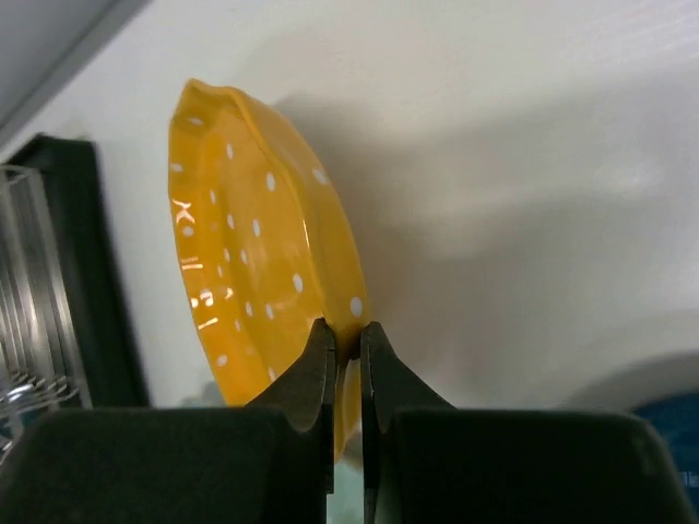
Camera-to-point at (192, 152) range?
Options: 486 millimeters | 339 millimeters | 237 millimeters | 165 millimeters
237 millimeters
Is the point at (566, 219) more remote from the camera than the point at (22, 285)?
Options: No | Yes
No
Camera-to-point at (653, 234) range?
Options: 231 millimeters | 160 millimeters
160 millimeters
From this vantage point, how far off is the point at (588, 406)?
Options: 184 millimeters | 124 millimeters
184 millimeters
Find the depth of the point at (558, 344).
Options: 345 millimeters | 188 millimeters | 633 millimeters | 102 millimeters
188 millimeters
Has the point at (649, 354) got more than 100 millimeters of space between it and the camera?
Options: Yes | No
Yes
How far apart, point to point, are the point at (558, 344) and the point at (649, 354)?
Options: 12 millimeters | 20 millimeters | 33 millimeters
33 millimeters
